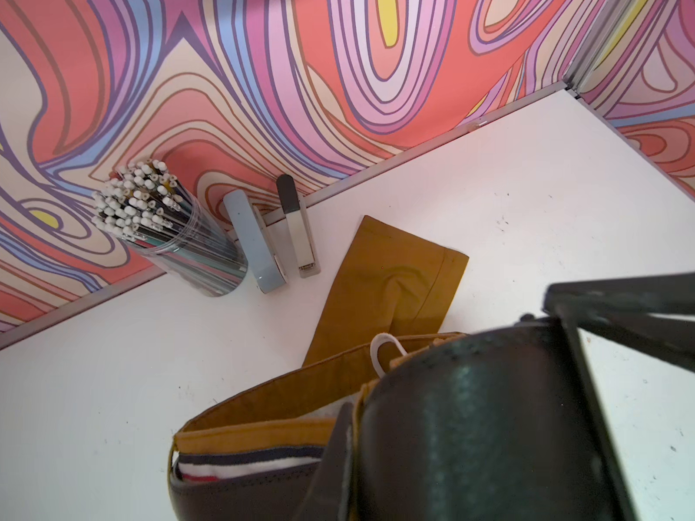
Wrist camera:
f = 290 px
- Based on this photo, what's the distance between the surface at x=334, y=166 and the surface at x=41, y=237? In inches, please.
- ~15.8 in
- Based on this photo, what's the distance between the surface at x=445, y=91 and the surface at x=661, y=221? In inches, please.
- ~16.3 in
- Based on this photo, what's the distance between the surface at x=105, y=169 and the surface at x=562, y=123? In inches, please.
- ~29.7 in
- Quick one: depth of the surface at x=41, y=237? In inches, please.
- ~15.5 in
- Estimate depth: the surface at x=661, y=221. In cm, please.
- ~44.1 cm
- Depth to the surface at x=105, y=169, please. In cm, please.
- ~36.8 cm
